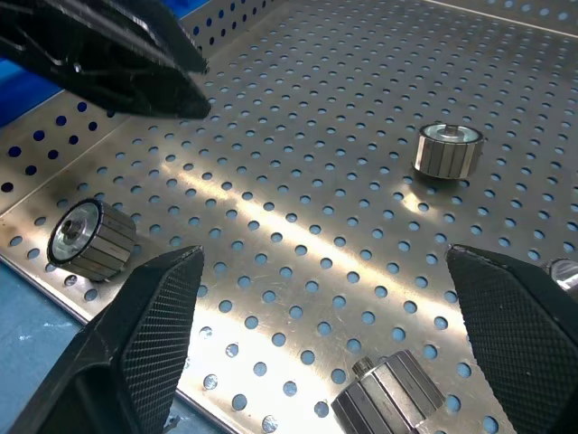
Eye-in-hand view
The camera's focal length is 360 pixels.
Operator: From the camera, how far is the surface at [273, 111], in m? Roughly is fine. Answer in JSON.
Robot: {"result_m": 0.29}
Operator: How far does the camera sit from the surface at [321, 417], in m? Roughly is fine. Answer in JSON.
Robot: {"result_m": 0.16}
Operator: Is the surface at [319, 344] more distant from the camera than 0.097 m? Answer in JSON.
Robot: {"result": true}
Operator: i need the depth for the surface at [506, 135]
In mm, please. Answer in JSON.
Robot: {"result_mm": 270}
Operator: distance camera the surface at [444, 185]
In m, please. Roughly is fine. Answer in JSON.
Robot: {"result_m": 0.24}
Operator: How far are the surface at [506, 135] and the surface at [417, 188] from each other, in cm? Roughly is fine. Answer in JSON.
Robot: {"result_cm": 10}
